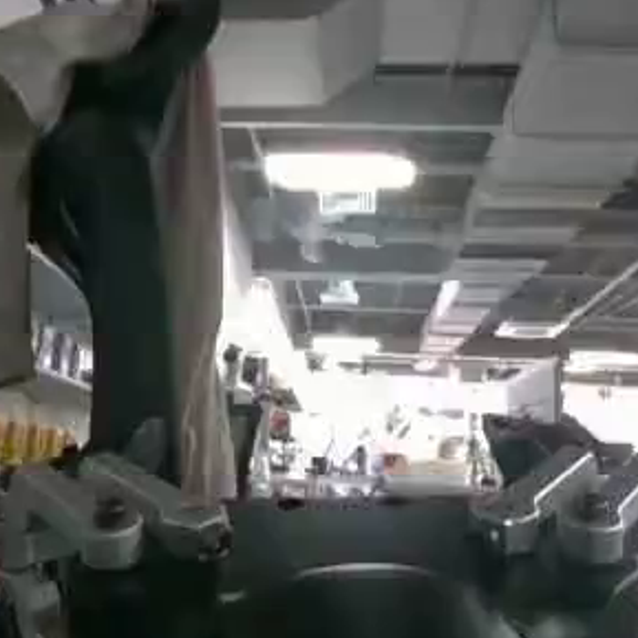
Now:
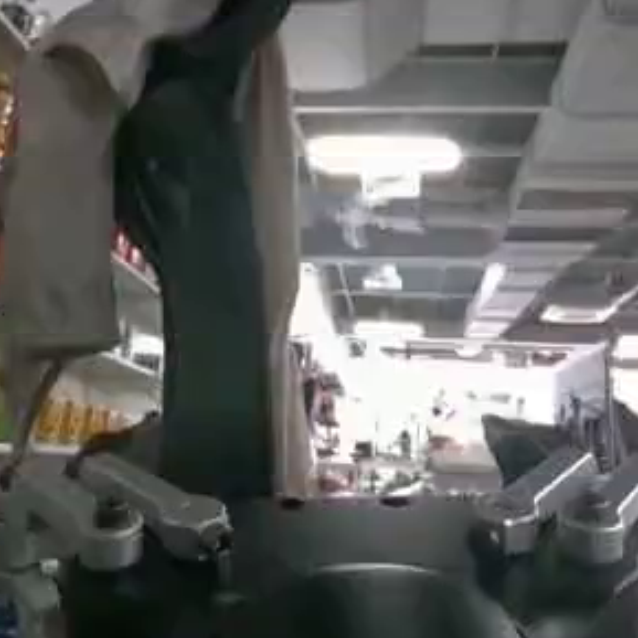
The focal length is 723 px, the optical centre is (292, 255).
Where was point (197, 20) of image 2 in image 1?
[120, 44]
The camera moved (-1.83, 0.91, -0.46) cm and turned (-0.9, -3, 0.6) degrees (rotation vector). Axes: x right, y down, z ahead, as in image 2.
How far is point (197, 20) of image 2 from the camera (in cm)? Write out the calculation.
Same point in image 1: (120, 44)
Lens distortion: small
Corrected for the turn = (120, 44) rotated by (0.9, 3, -0.6) degrees = (157, 36)
Disparity in x = 157 - 197 = -40 px
Pixels from centre = 157 - 292 = -135 px
Depth = (focal length * move right - pixels from centre * move ahead) / disparity = (723 * (-1.83) - (-135) * (-0.46)) / (-40) = (-1323.09 - 62.1) / (-40) = -1385.19 / (-40) = 34.6 cm
